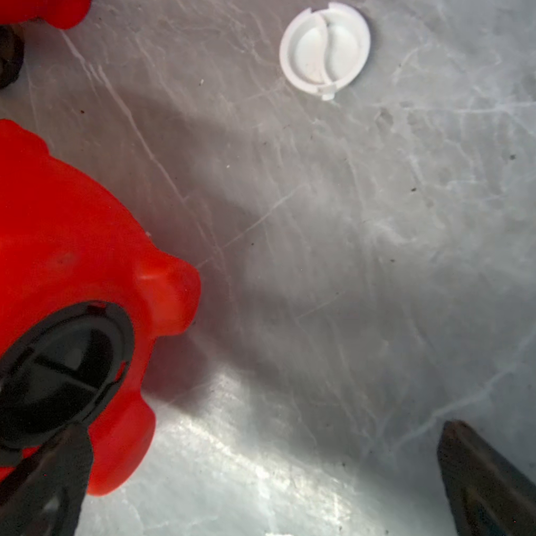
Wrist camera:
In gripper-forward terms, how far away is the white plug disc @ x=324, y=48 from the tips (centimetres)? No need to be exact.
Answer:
About 10 cm, forward only.
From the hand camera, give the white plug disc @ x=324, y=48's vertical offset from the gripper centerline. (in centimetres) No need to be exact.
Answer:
That's 9 cm up, gripper frame.
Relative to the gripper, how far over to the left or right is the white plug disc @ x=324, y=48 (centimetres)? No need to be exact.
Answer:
From here, 2 cm right.
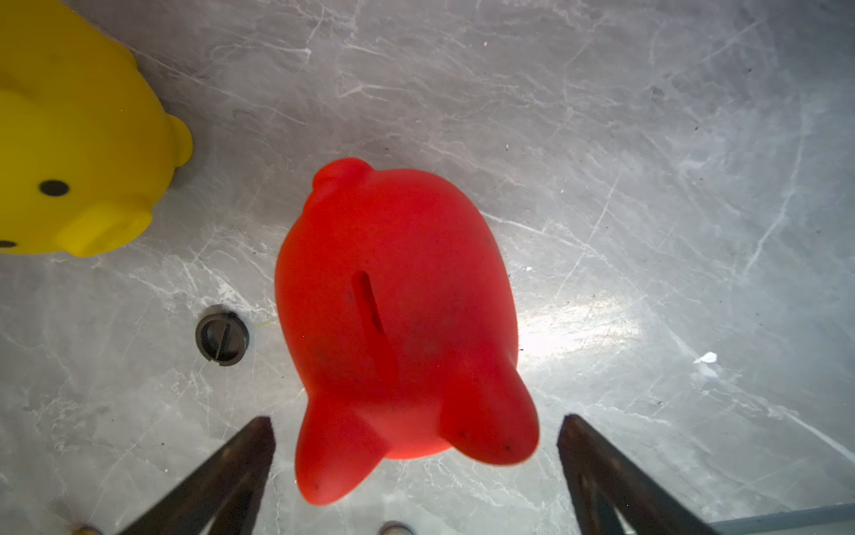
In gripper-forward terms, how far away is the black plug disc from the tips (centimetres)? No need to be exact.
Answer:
About 10 cm, forward only.
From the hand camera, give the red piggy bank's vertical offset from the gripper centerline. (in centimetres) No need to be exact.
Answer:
That's 3 cm up, gripper frame.
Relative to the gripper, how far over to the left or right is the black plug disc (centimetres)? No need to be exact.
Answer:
From here, 13 cm left.
